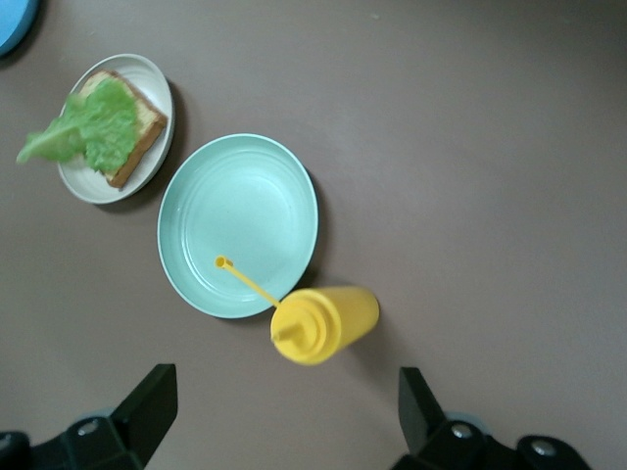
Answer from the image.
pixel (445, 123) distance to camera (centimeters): 36.4
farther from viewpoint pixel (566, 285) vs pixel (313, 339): pixel (566, 285)
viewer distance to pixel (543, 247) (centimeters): 32.2
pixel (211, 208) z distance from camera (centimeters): 44.0
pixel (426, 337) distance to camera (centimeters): 34.6
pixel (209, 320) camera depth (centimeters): 43.2
